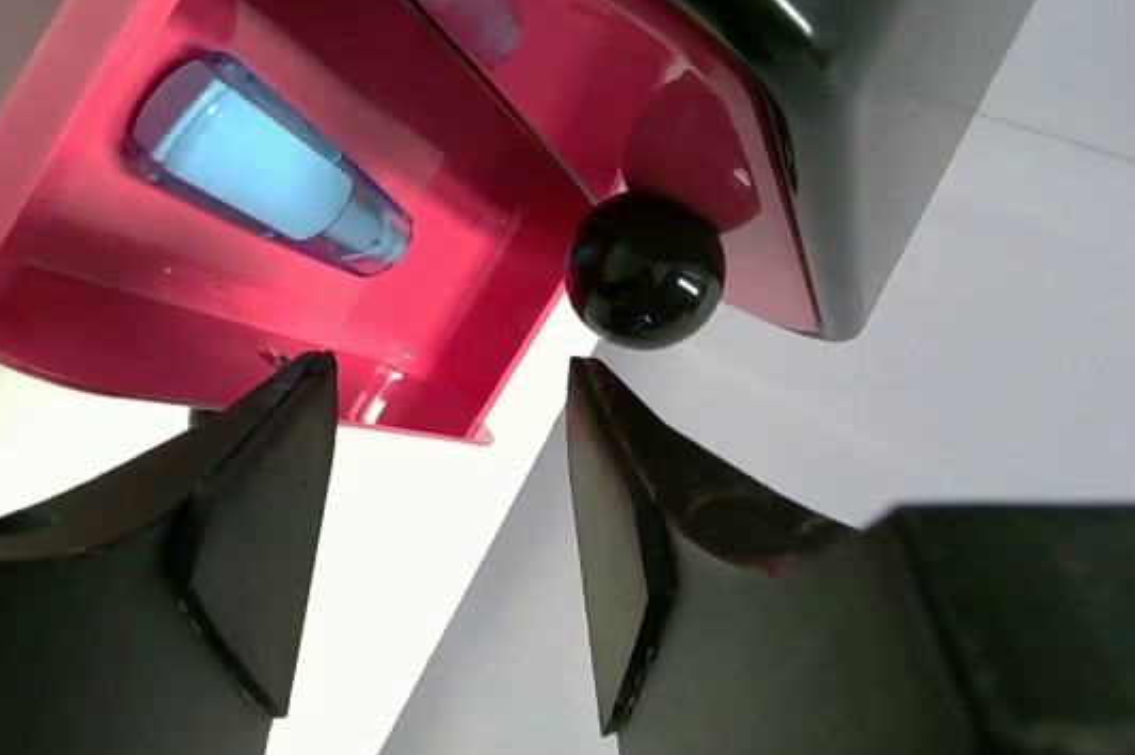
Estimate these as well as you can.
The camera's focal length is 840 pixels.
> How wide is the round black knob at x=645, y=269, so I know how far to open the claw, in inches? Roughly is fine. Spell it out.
One inch
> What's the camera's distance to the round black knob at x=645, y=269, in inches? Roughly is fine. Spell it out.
Six inches
